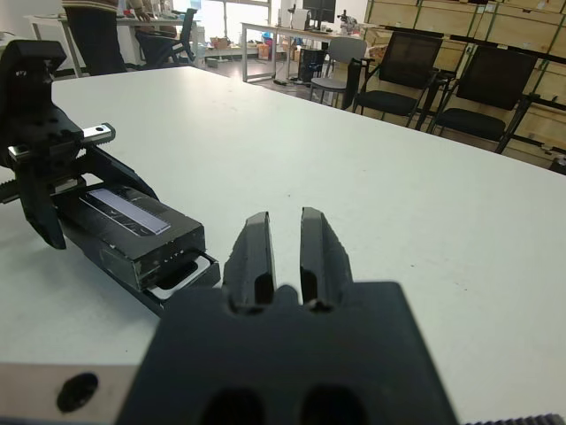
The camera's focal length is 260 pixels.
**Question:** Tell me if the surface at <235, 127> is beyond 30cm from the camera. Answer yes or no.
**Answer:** yes

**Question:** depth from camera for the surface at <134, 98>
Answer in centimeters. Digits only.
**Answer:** 53.3

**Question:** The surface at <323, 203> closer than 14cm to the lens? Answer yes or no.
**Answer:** no

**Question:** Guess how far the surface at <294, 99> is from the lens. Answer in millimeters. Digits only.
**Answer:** 629

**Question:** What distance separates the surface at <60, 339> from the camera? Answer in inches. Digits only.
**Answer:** 6.4

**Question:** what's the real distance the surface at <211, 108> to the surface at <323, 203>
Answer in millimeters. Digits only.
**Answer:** 362

